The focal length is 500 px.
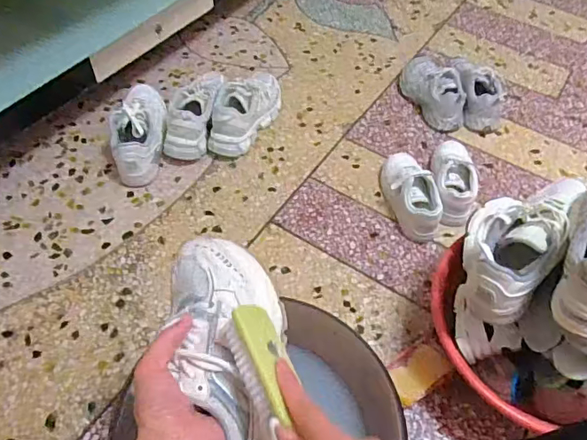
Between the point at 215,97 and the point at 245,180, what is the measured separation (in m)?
0.208

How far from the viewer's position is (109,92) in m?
1.338

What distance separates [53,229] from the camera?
1082mm

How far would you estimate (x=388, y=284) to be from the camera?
3.181ft

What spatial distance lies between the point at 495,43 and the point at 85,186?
124.8 cm

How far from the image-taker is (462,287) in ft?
2.562

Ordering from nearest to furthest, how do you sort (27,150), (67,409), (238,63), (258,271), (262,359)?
(262,359) → (258,271) → (67,409) → (27,150) → (238,63)

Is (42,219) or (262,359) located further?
(42,219)

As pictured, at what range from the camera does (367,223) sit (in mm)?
1068

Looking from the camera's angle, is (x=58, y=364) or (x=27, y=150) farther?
(x=27, y=150)

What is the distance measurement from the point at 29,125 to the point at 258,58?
649mm

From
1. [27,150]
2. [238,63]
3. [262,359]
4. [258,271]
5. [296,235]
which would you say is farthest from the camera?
[238,63]

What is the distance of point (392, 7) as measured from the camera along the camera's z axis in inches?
64.84

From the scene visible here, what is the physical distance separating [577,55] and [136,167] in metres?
1.309

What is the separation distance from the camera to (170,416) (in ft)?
1.213

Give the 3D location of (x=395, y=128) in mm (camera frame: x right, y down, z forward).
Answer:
(258, -232, 1260)

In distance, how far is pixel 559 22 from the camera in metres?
1.623

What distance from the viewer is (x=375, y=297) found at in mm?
947

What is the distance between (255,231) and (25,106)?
741mm

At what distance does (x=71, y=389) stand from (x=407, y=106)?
3.301 feet

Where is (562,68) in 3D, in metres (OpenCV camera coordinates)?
(0.781, -0.439, 1.450)

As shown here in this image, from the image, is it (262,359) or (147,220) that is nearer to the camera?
(262,359)

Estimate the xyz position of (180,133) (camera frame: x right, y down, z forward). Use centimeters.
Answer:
(-26.3, -20.1, 116.1)
